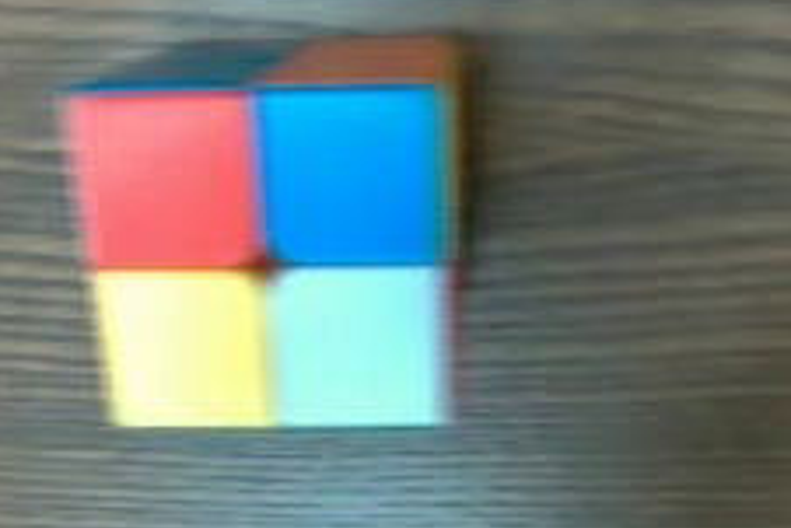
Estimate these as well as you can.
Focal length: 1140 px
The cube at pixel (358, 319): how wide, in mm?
25 millimetres
